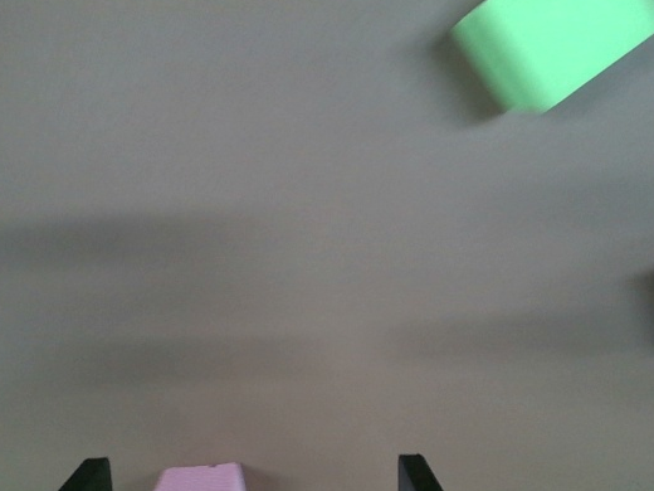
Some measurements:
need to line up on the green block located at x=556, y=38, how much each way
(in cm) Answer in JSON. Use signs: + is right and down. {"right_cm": 13.6, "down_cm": -16.6}
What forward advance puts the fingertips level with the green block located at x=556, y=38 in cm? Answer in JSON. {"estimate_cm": 7.8}
